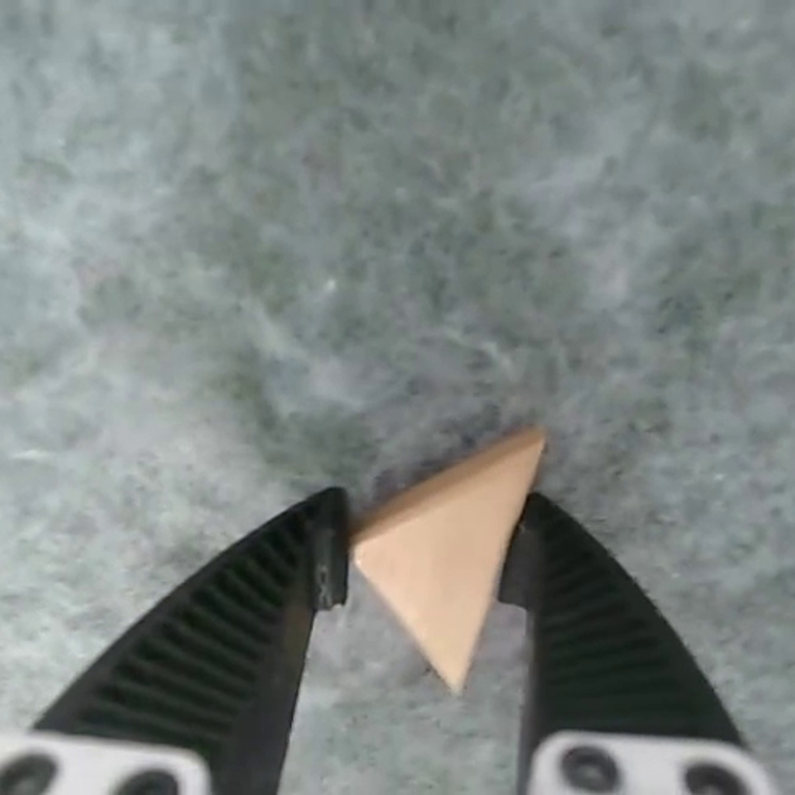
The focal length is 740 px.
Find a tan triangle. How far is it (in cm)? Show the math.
Location: (446, 563)
Opposite edges: (364, 517), (503, 563)
Size in pixels = sqrt((503 - 364)**2 + (563 - 517)**2) = 146 px
Real size ~ 2.2 cm
Distance from the camera = focal length * real size / size in pixels = 740 * 2.2 / 146 = 11.2 cm
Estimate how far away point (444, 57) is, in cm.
9.3
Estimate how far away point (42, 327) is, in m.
0.110
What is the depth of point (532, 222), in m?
0.100
